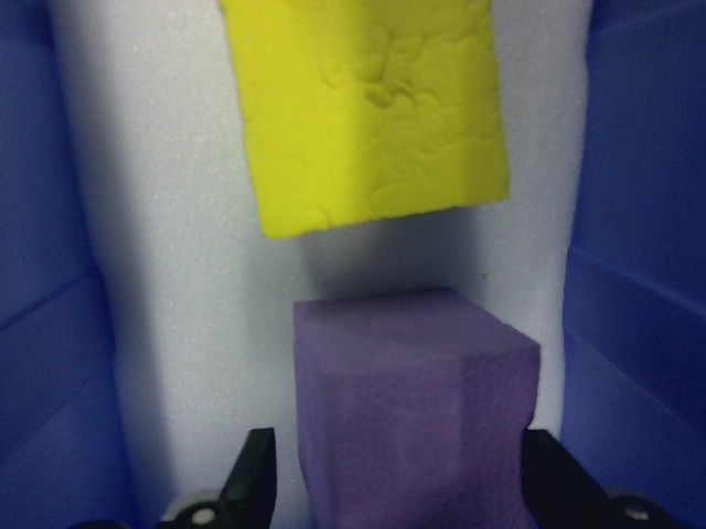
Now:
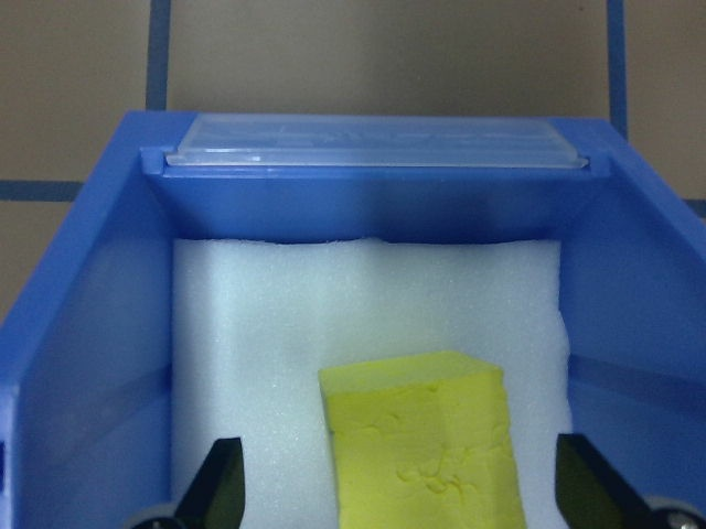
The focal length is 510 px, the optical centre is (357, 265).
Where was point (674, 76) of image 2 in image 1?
out of view
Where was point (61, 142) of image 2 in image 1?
out of view
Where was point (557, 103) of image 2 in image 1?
out of view
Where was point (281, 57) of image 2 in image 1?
out of view
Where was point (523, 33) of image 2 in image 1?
out of view
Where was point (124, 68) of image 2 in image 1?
out of view
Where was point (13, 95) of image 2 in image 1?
out of view
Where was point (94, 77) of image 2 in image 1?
out of view
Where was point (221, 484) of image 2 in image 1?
on the gripper
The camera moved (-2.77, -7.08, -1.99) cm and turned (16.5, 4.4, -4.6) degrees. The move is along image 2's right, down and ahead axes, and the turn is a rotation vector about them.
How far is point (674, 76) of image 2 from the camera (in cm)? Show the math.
Same point in image 1: out of view, so can't triangulate
Estimated depth ≈ 25.3 cm
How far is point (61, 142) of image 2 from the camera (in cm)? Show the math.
Same point in image 1: out of view, so can't triangulate
Estimated depth ≈ 22.9 cm
